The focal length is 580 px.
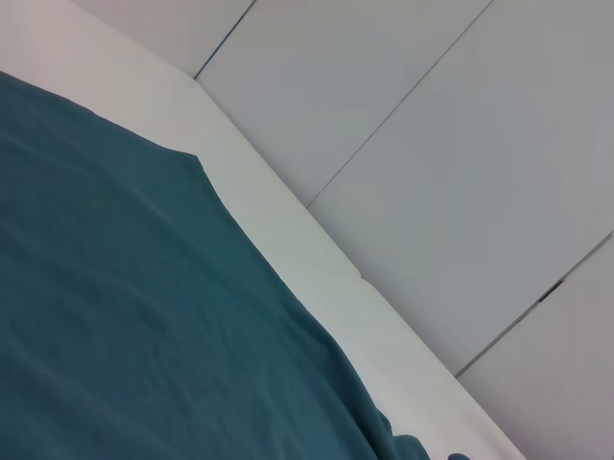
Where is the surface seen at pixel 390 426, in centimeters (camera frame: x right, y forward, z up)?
(7.6, 49.9, -16.4)

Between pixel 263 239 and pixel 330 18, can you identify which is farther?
pixel 330 18

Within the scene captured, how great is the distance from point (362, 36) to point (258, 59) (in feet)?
0.724

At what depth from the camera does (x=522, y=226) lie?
0.865 m

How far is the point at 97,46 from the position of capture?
0.857m

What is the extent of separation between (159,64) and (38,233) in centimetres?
75.8

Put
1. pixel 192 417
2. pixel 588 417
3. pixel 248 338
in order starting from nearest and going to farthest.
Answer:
pixel 192 417, pixel 248 338, pixel 588 417

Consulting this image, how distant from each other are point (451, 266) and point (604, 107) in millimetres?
311

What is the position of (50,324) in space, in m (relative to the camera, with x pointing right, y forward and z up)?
(-0.136, 0.321, -0.049)

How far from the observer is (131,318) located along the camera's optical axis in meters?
0.378

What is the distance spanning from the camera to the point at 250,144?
113.5cm

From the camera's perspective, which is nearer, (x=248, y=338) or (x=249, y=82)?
(x=248, y=338)

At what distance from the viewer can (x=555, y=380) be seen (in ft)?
2.669

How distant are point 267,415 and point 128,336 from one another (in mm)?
111

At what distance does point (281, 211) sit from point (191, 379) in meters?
0.527

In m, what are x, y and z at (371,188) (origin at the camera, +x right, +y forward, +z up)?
(0.121, 1.000, 0.079)

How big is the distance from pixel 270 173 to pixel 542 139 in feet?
1.460

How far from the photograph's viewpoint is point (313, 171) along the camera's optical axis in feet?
3.495

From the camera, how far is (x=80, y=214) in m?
0.438

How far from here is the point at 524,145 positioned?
2.887 feet

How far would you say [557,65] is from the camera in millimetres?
870

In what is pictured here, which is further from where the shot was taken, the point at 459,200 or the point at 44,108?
the point at 459,200

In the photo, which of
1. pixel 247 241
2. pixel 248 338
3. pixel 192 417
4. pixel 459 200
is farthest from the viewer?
pixel 459 200
